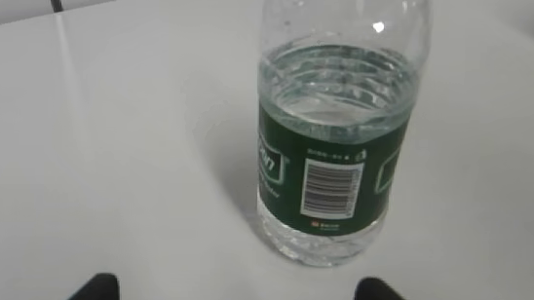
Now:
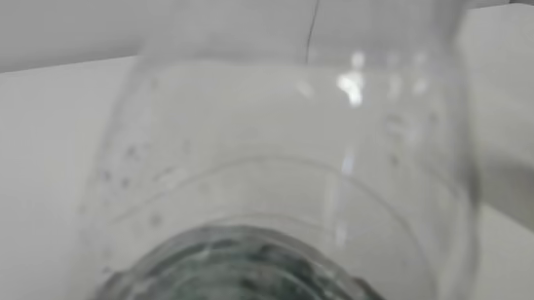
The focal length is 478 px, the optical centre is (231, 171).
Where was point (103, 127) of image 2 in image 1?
[236, 27]
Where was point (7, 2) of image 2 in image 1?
out of view
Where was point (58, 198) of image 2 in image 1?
[212, 73]
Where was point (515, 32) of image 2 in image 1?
out of view
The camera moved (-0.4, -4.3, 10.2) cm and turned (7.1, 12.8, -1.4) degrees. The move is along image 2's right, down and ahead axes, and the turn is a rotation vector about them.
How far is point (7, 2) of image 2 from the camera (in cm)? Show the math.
In image 1: out of view, so can't triangulate
Estimated depth ≈ 34.2 cm
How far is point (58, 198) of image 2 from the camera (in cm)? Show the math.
In image 1: (212, 73)
Lens distortion: small
Without the rotation = (212, 73) rotated by (-7.1, -12.8, 1.4) degrees = (105, 130)
Shift in y = 130 - 198 = -68 px
Pixels from centre = 130 - 171 = -41 px
Depth = (focal length · move down - pixels from centre · move ahead) / shift = (478 · (-4.3) - (-41) · 10.2) / (-68) = (-2055.4 - (-418.2)) / (-68) = -1637.2 / (-68) = 24.1 cm
